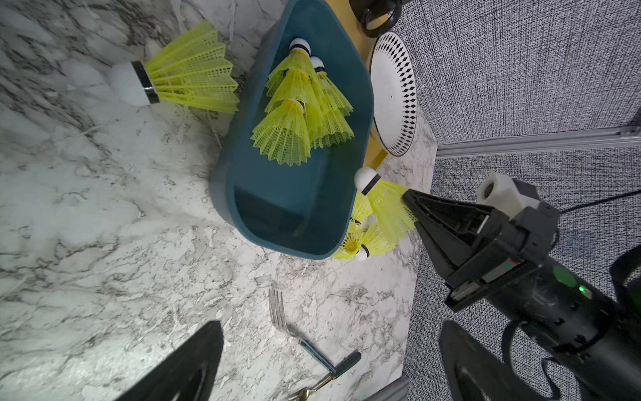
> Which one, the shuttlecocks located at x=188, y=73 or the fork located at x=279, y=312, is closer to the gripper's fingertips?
The shuttlecocks
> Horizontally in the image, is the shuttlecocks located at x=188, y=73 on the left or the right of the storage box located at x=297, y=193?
Left
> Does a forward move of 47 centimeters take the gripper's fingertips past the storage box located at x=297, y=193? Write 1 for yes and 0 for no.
1
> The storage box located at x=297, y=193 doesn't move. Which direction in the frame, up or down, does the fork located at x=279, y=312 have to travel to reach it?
Up
